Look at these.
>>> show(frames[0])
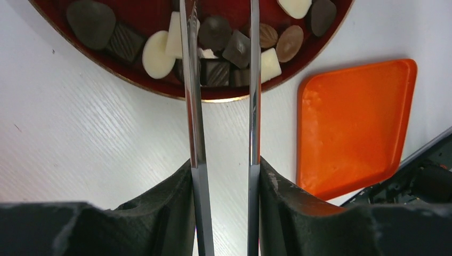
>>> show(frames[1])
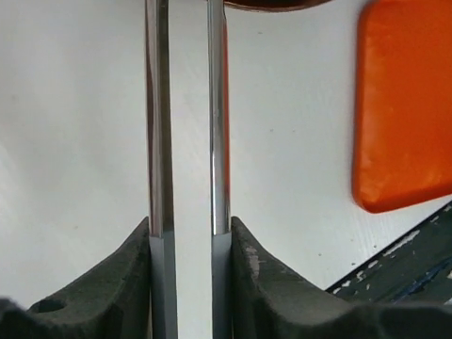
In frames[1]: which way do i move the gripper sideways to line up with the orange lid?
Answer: right
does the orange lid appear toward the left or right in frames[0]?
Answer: right
